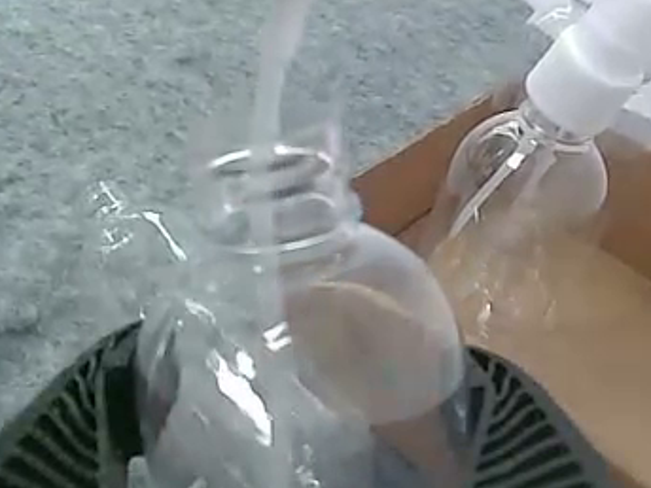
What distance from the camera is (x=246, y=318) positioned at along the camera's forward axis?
0.113 meters

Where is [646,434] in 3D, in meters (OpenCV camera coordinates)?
(0.101, 0.059, 0.275)

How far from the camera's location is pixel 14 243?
267mm

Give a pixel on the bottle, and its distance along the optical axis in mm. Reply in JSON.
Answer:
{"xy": [288, 350], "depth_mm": 112}

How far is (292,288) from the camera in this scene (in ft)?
0.368

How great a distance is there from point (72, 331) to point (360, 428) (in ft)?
0.512

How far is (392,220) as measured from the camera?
316 millimetres

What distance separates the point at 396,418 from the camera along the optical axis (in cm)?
11.3

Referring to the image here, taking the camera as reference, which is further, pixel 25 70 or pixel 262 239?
pixel 25 70

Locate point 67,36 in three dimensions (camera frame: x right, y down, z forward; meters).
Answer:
(-0.107, -0.086, 0.350)

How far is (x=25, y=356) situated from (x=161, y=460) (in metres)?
0.138

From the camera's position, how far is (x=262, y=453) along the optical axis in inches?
4.43

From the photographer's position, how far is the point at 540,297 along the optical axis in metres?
0.306

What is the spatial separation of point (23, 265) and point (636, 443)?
0.197 m

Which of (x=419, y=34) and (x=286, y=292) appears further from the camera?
(x=419, y=34)

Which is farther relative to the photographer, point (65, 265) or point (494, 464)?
point (65, 265)

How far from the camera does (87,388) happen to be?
11.2cm

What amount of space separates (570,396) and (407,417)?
0.589ft
